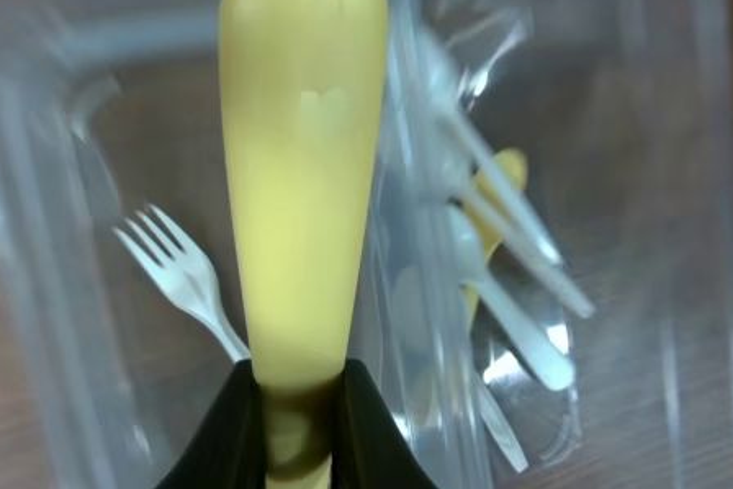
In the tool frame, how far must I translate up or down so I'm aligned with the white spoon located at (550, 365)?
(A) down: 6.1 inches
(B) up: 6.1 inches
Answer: A
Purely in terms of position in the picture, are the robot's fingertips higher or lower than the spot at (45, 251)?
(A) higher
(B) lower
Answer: B
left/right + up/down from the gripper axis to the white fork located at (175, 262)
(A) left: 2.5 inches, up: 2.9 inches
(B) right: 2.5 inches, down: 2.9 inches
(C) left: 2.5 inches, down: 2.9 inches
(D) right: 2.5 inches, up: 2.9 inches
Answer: C
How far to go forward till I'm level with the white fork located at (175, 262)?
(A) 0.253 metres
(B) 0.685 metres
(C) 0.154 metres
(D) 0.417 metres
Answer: C
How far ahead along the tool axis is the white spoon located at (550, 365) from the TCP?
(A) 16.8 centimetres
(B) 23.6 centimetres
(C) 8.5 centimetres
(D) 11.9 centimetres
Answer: A
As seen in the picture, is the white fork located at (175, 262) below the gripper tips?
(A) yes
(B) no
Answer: B
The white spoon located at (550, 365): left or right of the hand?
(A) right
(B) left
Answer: A
